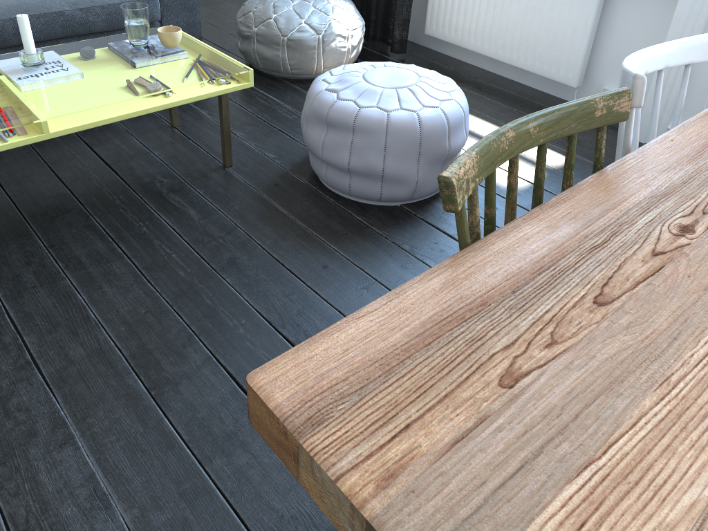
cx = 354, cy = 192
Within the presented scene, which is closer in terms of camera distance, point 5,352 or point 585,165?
point 5,352

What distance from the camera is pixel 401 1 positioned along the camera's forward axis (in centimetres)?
332

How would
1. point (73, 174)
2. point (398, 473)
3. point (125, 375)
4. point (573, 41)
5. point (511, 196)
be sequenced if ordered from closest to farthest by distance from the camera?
point (398, 473) < point (511, 196) < point (125, 375) < point (73, 174) < point (573, 41)

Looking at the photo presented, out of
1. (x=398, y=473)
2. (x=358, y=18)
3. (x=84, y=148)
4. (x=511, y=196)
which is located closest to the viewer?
(x=398, y=473)

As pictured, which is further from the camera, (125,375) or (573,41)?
(573,41)

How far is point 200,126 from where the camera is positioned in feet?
8.56

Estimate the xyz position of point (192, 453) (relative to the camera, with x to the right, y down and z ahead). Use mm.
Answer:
(-349, 563, 1318)

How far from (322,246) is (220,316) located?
0.42m

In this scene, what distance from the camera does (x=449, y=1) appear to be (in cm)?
331

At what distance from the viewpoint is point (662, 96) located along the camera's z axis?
8.44ft

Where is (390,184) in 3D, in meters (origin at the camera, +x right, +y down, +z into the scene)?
(0.12, -0.03, 2.07)

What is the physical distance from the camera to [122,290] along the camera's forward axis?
172 cm

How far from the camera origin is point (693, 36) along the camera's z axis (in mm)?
1248

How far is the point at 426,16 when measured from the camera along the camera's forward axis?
346cm

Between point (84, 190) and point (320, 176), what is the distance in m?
0.83

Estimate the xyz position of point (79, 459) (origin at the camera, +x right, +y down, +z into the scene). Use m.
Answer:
(-0.58, 0.56, 1.27)

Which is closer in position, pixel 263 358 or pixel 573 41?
pixel 263 358

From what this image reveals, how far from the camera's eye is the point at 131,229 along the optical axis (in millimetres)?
1969

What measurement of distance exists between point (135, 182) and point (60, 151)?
0.40 metres

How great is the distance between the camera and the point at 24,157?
2.32 m

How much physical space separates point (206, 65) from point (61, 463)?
10.5 meters

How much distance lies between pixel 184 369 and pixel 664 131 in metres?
2.19

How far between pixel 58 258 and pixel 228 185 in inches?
24.6
